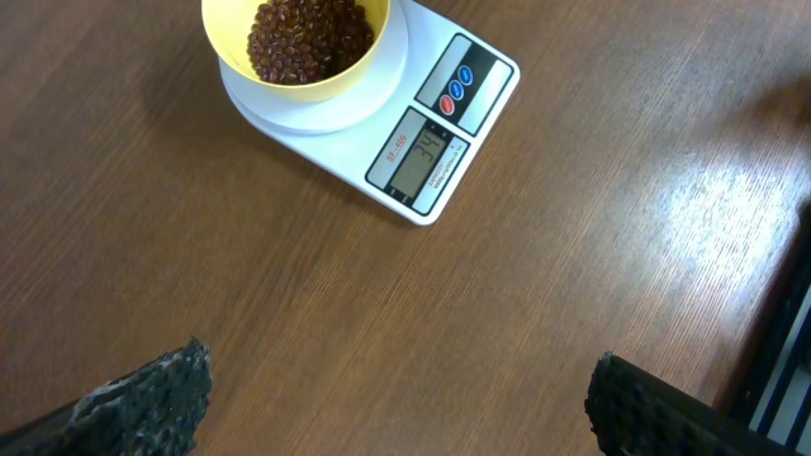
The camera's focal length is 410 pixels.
fingertips to the round white platform along approach axis (millimetres) = 232
the bowl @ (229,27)/the scale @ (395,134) closer to jaws = scale
planar fingertip move to the round white platform (millimetres; use signs: + is right and down) = [-77, -13]
